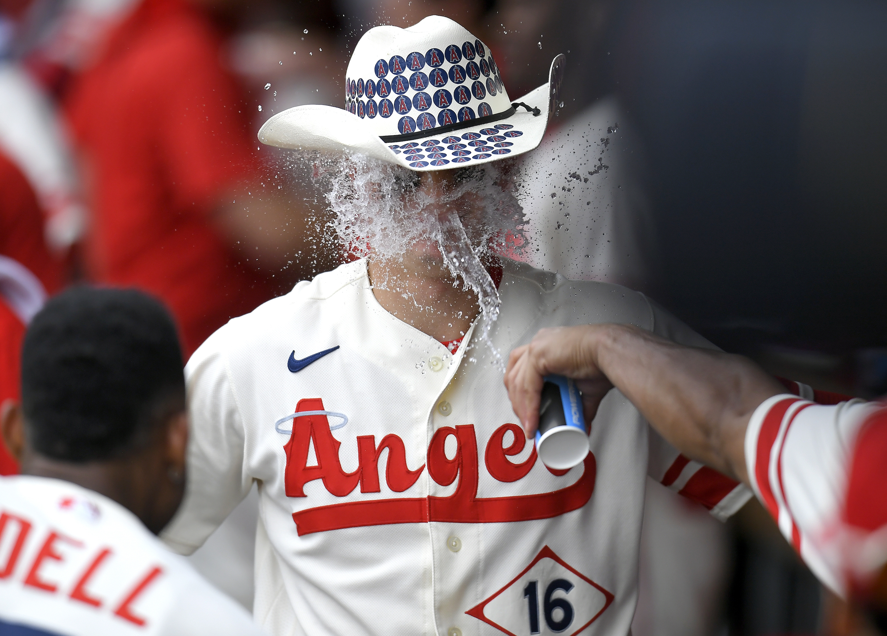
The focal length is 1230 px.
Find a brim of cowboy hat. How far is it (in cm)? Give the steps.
Position in the image: (371, 145)
Edges: (259, 140), (546, 127)
Apparent size = √((546 - 259)² + (140 - 127)²) = 287 px
Actual size ≈ 33.3 cm
Distance from the camera = focal length × actual size / apparent size = 1230 × 33.3 / 287 = 142.7 cm
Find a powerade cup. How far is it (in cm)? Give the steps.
Position in the image: (561, 424)
Edges: (559, 375), (562, 469)
Apparent size = √((562 - 559)² + (469 - 375)²) = 94 px
Actual size ≈ 9.6 cm
Distance from the camera = focal length × actual size / apparent size = 1230 × 9.6 / 94 = 125.6 cm
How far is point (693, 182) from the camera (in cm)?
162.4
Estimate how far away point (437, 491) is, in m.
1.450
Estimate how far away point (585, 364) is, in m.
1.308
